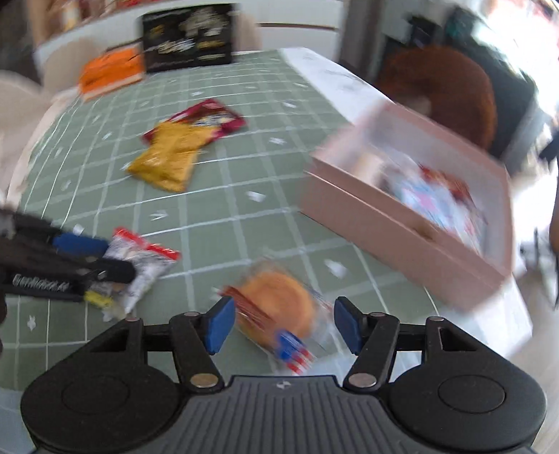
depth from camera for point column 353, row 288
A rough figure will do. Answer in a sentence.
Relative to the camera, point column 353, row 288 sits at a depth of 217 mm.

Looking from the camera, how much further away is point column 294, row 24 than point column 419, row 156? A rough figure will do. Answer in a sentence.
The range offset of point column 294, row 24 beyond point column 419, row 156 is 795 mm.

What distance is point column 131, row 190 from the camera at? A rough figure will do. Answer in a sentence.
The camera is separated from point column 131, row 190 by 273 mm.

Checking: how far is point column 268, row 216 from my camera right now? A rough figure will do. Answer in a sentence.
The camera is separated from point column 268, row 216 by 260 mm.

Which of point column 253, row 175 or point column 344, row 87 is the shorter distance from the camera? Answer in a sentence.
For point column 253, row 175 versus point column 344, row 87, closer to the camera is point column 253, row 175.

